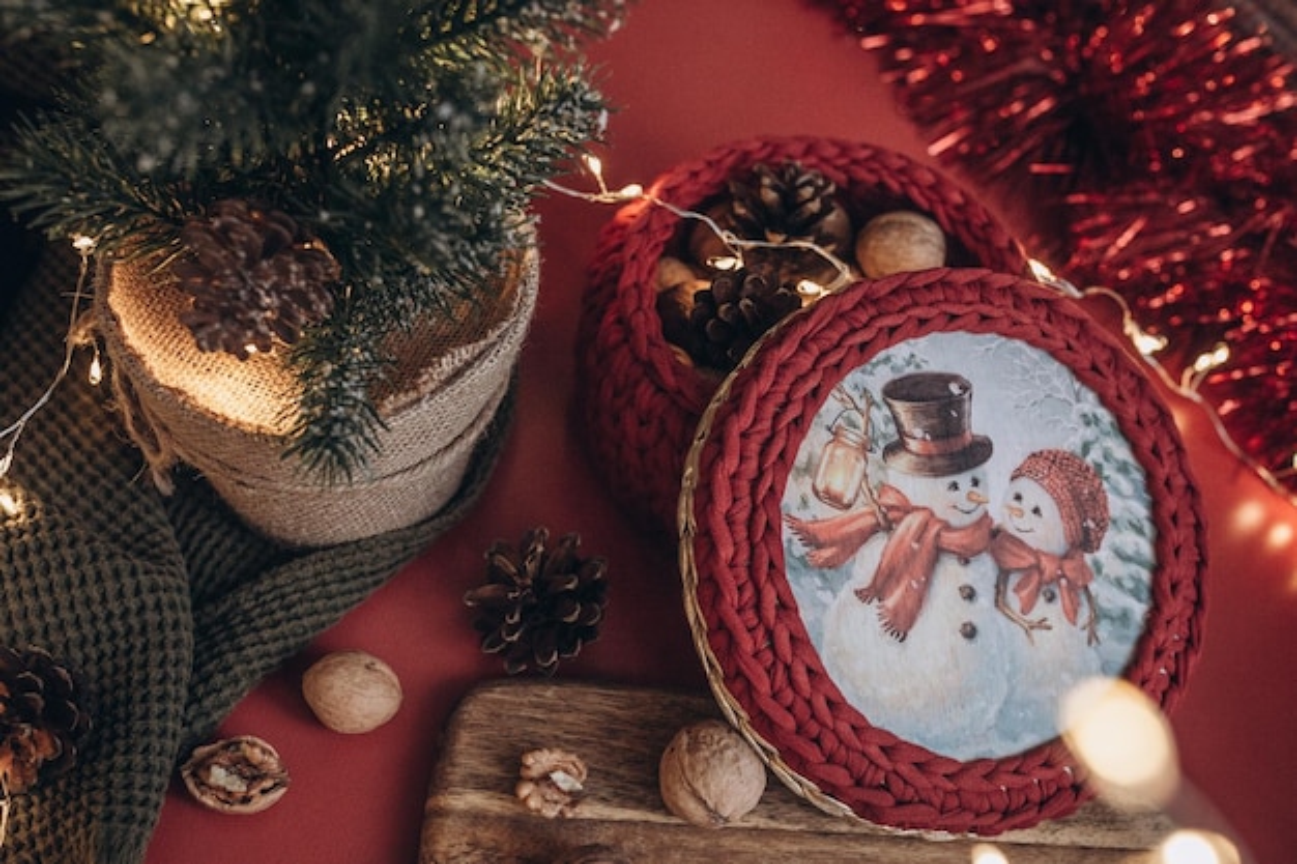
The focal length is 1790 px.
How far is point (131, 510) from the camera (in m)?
0.634
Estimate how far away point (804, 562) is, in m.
0.600
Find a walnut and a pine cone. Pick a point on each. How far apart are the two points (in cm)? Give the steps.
Walnut: at (235, 775), depth ≈ 61.9 cm
Pine cone: at (782, 218), depth ≈ 65.7 cm
Gap across the image ≈ 27.5 cm
Depth gap = 65.7 - 61.9 = 3.8 cm
Straight-line distance = √(gap across the image² + depth gap²) = √(27.5² + 3.8²) = 27.8 cm
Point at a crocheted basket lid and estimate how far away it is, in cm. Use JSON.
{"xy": [937, 548], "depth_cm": 61.2}
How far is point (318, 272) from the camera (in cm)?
51.2
